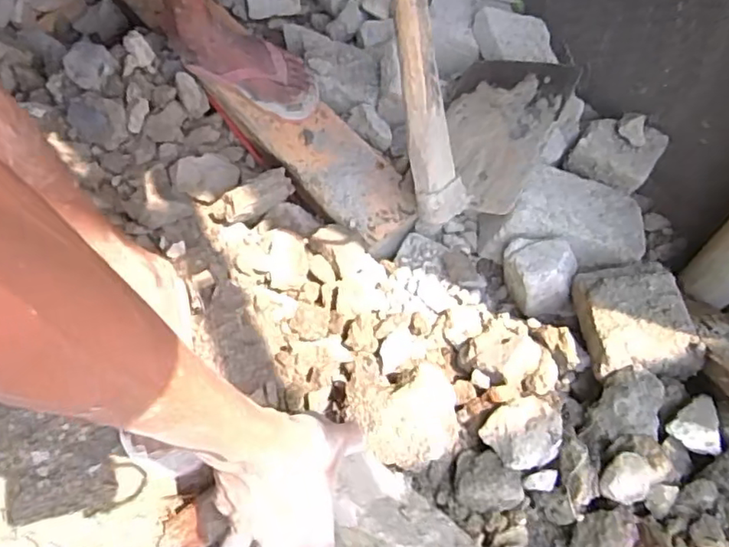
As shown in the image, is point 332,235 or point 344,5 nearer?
point 332,235

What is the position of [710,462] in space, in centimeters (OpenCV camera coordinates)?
(32.5, 17.7, 56.6)

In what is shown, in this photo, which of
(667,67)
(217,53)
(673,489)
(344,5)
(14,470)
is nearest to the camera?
(673,489)

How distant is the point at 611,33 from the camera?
81.7 cm

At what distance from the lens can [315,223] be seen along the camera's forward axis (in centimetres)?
89.0

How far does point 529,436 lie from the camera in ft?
1.840

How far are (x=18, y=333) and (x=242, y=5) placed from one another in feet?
3.438

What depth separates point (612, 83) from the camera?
2.791 ft

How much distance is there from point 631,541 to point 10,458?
0.613 m

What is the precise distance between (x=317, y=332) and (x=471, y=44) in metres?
0.543

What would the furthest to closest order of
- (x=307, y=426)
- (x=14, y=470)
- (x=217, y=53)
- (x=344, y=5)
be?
(x=344, y=5), (x=217, y=53), (x=14, y=470), (x=307, y=426)

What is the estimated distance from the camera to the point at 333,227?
0.821m

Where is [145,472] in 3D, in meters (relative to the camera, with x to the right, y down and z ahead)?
(-0.227, 0.206, 0.632)

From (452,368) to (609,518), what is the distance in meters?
0.228

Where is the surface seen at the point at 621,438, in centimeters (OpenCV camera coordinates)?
(24.3, 15.6, 57.2)

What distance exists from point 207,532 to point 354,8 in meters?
0.856

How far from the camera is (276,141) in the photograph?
88.3cm

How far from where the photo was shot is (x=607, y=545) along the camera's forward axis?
0.519 metres

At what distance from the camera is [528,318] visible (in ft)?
2.483

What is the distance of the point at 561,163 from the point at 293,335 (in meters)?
0.453

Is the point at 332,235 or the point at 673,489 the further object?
the point at 332,235

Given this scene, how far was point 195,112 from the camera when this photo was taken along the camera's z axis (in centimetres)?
96.5

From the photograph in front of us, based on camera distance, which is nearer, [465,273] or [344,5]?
[465,273]
